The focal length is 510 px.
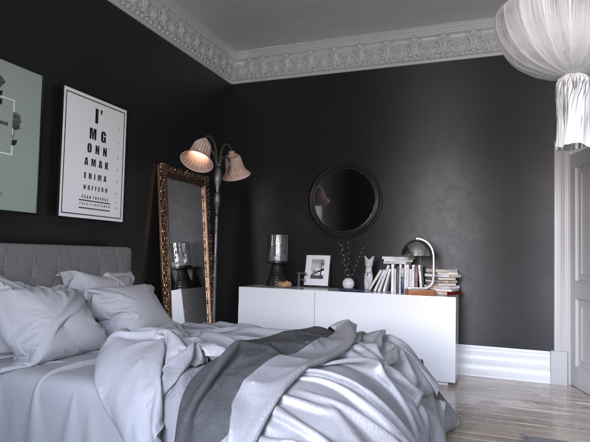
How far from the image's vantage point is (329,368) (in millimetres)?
2731

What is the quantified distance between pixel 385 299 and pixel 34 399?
347cm

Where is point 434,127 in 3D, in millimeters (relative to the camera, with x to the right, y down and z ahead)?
(1601, -1190, 5853)

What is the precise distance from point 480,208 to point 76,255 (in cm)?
412

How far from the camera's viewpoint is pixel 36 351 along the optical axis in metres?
2.98

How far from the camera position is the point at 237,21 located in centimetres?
581

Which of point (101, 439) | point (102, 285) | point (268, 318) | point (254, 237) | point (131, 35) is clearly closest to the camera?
point (101, 439)

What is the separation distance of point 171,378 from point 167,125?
3578 mm

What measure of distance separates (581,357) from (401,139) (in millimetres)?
2958

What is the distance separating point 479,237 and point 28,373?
4.54 m

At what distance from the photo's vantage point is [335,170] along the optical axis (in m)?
6.21

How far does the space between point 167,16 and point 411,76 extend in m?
2.81

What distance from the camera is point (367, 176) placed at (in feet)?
19.9

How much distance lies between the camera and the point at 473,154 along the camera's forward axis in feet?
18.7

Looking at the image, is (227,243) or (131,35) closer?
(131,35)

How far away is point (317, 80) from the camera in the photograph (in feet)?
21.0

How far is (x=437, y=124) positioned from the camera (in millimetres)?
5845

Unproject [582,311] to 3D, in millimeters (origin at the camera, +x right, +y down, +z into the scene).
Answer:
(2842, 790, 5045)

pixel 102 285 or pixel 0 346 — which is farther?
pixel 102 285

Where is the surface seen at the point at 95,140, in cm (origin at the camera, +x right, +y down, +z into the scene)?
(-172, -79, 441)

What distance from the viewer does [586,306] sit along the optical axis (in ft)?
16.3

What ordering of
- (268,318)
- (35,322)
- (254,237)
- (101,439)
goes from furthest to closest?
(254,237), (268,318), (35,322), (101,439)

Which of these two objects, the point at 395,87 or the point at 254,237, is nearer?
the point at 395,87
